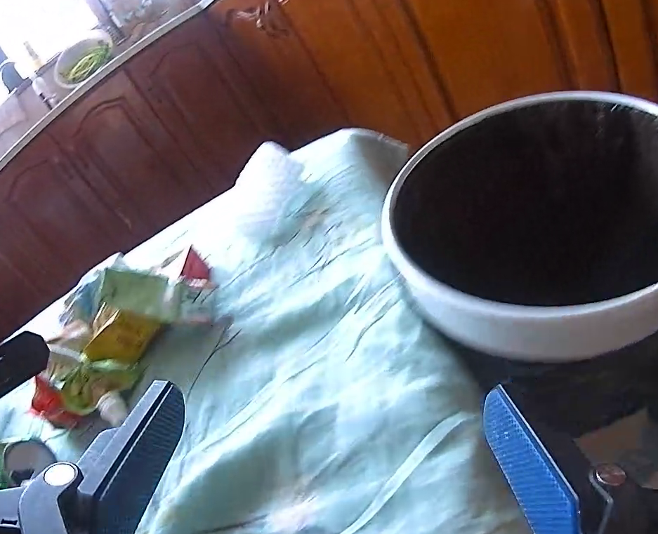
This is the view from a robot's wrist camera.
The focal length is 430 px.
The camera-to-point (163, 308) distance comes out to 290 mm.
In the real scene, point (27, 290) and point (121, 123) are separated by 731 mm, point to point.
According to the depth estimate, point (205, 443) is 232 mm from the camera.
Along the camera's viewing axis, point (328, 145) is 446 mm out.
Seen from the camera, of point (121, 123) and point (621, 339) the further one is point (121, 123).
